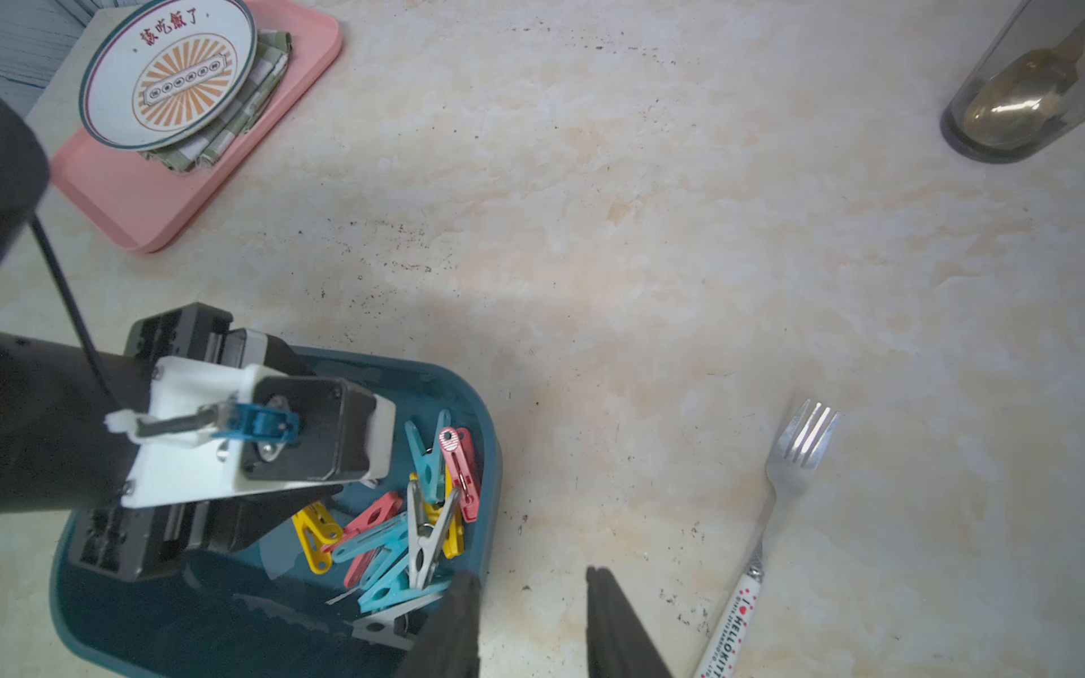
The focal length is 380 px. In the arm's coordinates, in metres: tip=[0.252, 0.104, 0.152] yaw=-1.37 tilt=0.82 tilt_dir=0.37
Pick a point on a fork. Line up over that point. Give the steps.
Fork: pixel (800, 446)
Going straight down, the gripper lands at: (578, 530)
Error right in the picture: about 0.128 m
Error up in the picture: about 0.044 m
Picture right, in the arm's axes = (cos(yaw), sin(yaw)) = (cos(-1.37), sin(-1.37)) = (0.199, -0.980)
Picture up, in the arm's axes = (-sin(yaw), cos(yaw)) = (0.980, 0.199)
Move = error right * picture right + error up * picture up = 0.128 * (0.199, -0.980) + 0.044 * (0.980, 0.199) = (0.069, -0.117) m
Goal = tip + move = (0.252, 0.104) + (0.069, -0.117) = (0.321, -0.013) m
Length of the move = sqrt(0.069^2 + (-0.117)^2) = 0.136 m
Lined up to begin with (within 0.02 m)? 0.136 >= 0.02, so no
